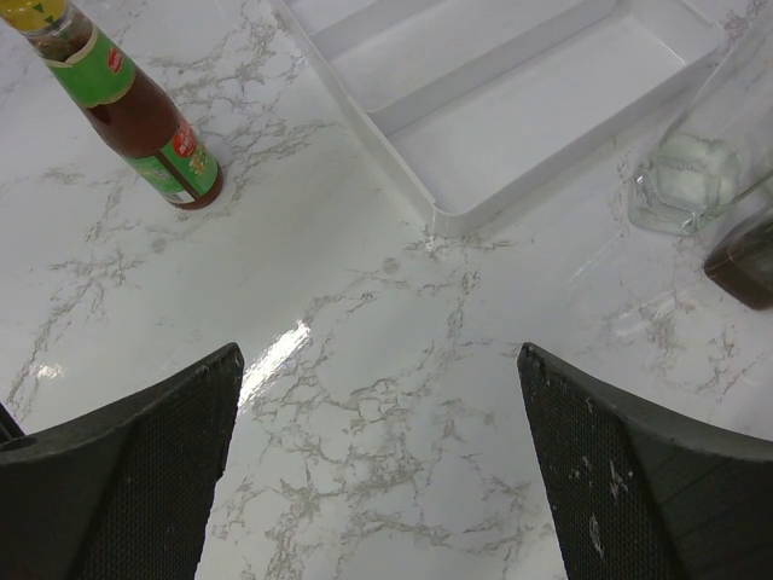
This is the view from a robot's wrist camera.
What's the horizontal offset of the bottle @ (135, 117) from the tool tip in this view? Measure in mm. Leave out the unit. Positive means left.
154

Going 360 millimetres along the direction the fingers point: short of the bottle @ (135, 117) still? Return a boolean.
False

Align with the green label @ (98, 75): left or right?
left

